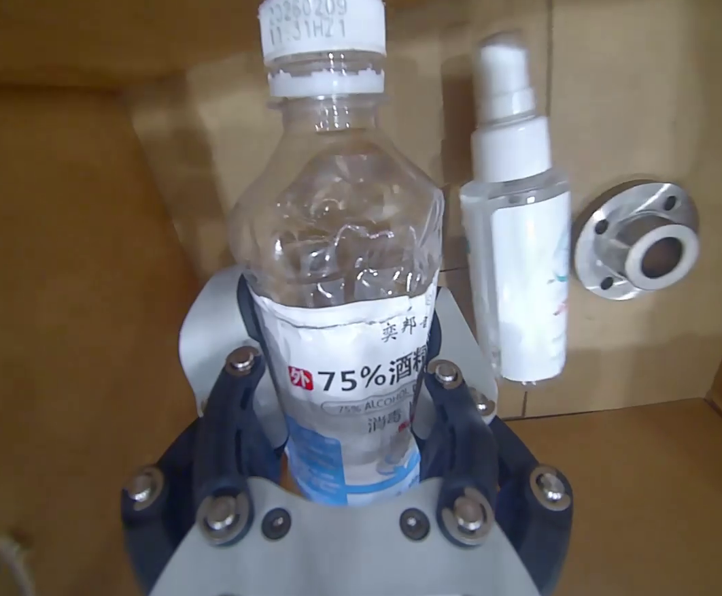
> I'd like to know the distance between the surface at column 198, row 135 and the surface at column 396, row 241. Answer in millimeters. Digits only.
116
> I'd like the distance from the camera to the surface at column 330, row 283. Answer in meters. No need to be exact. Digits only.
0.08
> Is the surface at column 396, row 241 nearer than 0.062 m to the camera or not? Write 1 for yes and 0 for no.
0
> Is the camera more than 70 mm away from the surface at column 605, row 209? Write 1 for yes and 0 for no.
1
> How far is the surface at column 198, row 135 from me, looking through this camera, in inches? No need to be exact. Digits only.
5
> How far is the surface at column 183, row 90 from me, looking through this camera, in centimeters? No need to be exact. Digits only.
13
